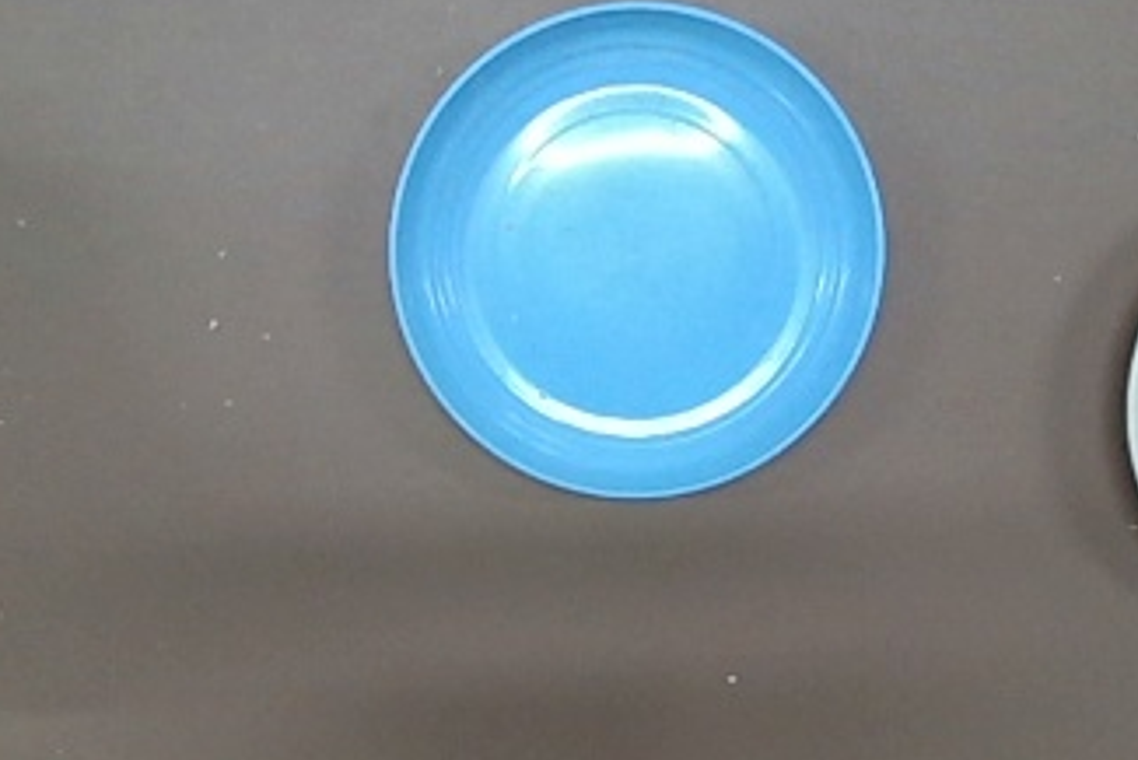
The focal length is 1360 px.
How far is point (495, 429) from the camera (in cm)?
56.5
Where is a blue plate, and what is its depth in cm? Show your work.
Pixel: (639, 222)
Endpoints: (390, 250), (884, 250)
Span in pixels = 884 − 390 = 494 px
Physical span ≈ 20.0 cm
Distance from the camera = focal length × physical span ÷ span in pixels = 1360 × 20.0 ÷ 494 = 55.1 cm
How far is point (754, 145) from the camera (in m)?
0.555
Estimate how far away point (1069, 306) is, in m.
0.572
